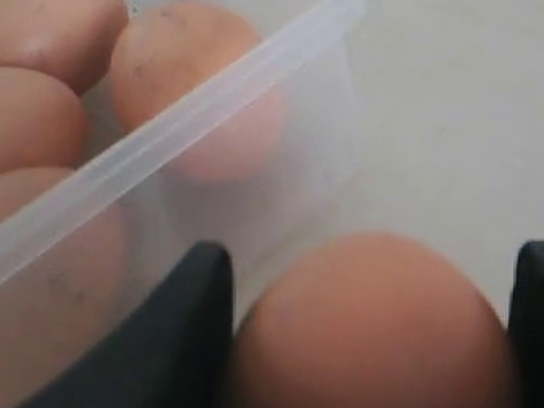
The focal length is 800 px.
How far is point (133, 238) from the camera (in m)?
0.160
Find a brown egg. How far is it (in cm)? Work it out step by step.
Position in the image: (373, 381)
Edge pixels: (229, 371), (515, 371)
Apparent size = 515 - 229 = 286 px
True size ≈ 3.6 cm
Distance from the camera = focal length · true size / apparent size = 800 · 3.6 / 286 = 10.1 cm
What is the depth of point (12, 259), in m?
0.137
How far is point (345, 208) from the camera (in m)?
0.208
